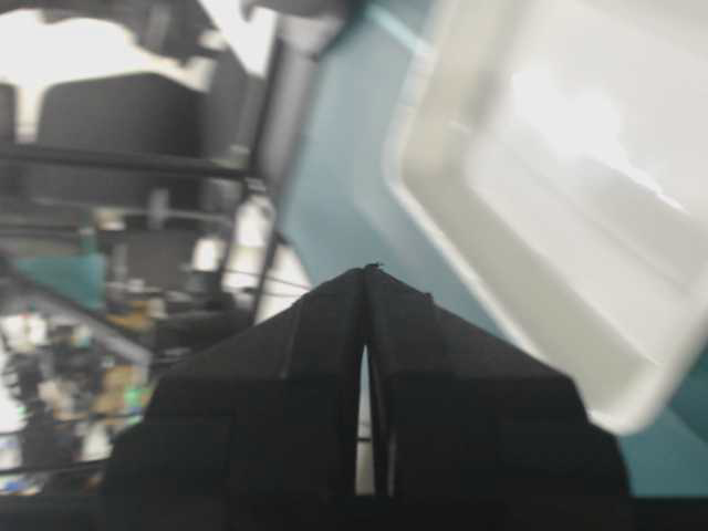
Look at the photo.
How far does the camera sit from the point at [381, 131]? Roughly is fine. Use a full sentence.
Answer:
In camera coordinates, the point at [381, 131] has a depth of 0.59 meters.
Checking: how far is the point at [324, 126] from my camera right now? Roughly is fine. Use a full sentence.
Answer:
The estimated depth of the point at [324, 126] from the camera is 0.70 meters.
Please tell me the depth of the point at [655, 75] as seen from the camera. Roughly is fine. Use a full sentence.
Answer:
From where the picture was taken, the point at [655, 75] is about 0.34 meters away.
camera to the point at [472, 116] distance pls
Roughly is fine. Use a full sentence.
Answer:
The estimated depth of the point at [472, 116] from the camera is 0.47 meters.
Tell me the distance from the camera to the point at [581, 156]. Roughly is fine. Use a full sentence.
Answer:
The depth at the point at [581, 156] is 0.38 meters.
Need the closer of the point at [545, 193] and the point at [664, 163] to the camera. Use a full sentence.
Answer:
Weighing the point at [545, 193] against the point at [664, 163] for camera distance, the nearer is the point at [664, 163].
